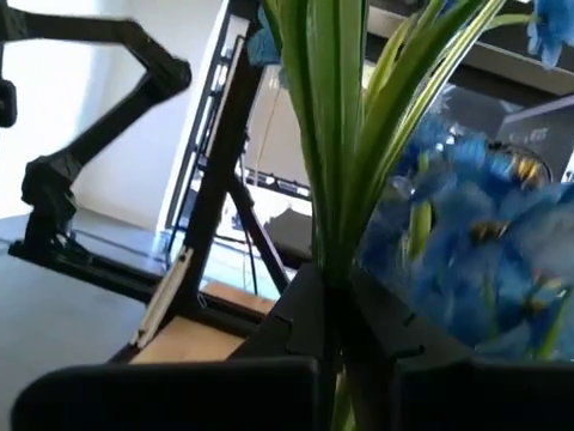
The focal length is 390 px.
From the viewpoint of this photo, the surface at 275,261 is 584 mm away.
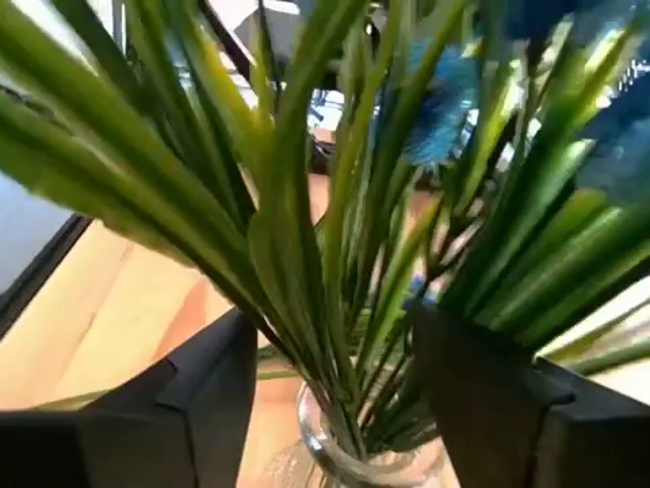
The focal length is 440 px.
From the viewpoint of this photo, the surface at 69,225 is 407 mm away.
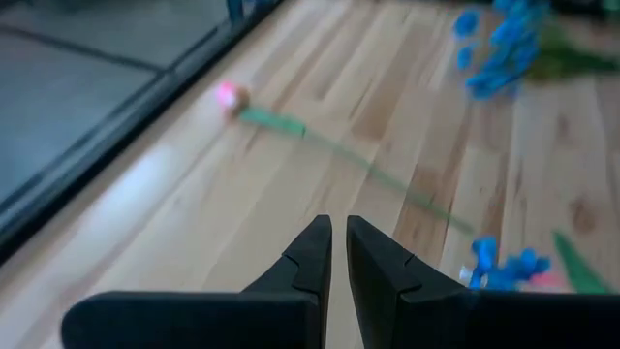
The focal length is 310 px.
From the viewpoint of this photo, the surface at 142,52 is 2295 mm away.
